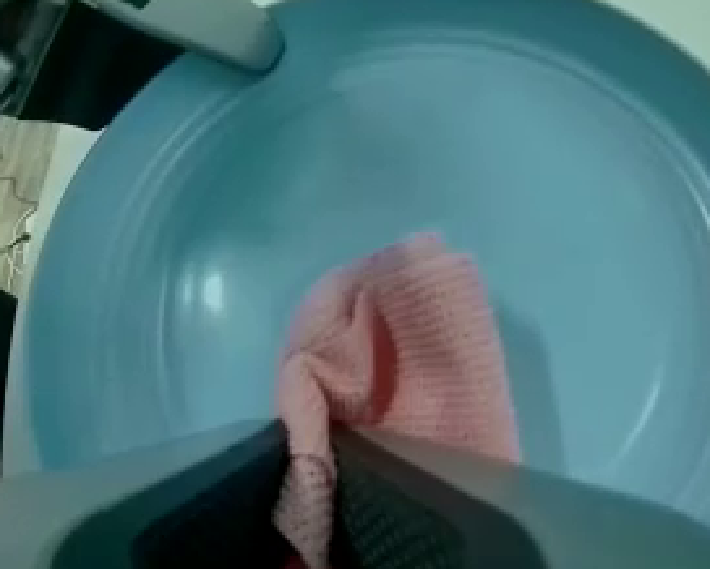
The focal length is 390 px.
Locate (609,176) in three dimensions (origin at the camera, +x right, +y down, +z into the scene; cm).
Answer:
(9.8, -3.8, 13.4)

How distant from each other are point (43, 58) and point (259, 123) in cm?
10.5

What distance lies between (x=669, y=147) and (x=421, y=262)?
10.7cm

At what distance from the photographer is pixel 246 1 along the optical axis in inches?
5.00

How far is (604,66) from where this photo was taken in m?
0.127

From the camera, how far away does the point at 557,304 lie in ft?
0.433

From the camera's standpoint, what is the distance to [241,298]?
15.2cm

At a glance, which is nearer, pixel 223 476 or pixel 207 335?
pixel 223 476

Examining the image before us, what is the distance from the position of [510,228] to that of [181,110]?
14.2 centimetres

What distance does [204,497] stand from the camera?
7.0cm

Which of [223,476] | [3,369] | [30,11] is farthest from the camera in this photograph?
[3,369]

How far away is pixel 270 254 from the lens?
0.507 ft

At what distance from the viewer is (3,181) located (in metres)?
1.317

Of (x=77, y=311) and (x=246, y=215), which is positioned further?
(x=246, y=215)

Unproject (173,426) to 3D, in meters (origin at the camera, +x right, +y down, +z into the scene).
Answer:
(-0.067, 0.056, 0.139)

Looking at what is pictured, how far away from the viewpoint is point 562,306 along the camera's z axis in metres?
0.131

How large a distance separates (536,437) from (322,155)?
13.2 cm
